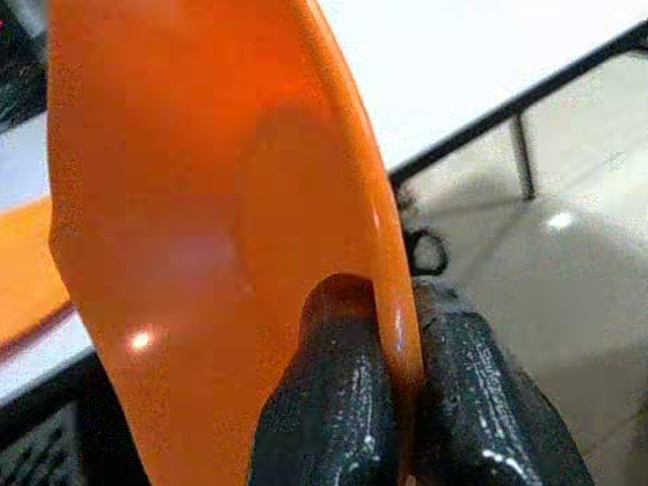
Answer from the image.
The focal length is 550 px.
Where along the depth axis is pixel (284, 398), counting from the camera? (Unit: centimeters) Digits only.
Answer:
6.4
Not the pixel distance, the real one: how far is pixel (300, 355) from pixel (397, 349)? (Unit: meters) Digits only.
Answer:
0.012
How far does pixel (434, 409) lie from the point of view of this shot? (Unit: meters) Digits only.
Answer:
0.063
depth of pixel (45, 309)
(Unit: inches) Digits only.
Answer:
13.6
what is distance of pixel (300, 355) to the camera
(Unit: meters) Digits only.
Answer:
0.070
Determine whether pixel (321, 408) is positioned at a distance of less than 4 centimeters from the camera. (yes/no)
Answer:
no
